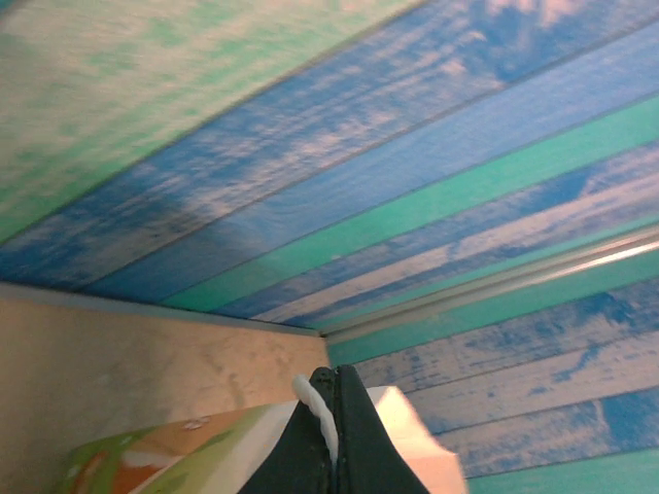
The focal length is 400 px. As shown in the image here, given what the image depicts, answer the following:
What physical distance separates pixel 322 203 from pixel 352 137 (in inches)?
3.47

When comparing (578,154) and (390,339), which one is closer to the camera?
(578,154)

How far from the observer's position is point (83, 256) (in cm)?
32.5

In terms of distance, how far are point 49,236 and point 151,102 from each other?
0.154m

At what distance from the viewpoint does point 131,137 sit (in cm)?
22.1

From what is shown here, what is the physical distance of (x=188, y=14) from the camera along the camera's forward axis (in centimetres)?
16.6

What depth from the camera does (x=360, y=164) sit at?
306 mm

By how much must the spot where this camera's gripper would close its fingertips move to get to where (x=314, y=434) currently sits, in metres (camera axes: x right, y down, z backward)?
(-0.003, -0.003, 0.032)

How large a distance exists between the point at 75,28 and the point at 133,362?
1.029ft

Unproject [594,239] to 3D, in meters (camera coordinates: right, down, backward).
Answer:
(0.455, -0.014, -0.689)

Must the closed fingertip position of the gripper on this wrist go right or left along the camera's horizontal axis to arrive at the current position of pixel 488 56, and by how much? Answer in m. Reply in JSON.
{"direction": "right", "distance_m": 0.091}

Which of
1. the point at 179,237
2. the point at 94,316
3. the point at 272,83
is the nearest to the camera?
the point at 272,83

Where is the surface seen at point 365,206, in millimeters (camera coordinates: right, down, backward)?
(31, -38, -375)

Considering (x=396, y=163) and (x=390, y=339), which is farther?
(x=390, y=339)

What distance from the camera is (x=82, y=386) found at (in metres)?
0.332

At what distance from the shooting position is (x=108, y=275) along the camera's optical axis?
368 millimetres

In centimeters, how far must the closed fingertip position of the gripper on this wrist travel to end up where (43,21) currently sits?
17.4

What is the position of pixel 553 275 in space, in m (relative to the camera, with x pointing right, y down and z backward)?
(0.408, 0.051, -0.734)

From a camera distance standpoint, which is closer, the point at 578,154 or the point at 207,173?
the point at 207,173

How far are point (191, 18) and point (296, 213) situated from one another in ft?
0.655

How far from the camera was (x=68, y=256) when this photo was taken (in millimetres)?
319

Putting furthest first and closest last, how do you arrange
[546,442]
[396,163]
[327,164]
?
[546,442], [396,163], [327,164]

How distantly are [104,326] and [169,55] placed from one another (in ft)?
0.929

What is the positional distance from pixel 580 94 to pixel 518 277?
1.692 feet

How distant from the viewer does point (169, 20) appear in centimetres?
16.5

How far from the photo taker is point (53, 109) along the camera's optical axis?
0.191 meters

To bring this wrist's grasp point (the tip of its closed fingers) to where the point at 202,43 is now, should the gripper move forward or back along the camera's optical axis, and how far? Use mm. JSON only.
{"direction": "forward", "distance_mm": 84}
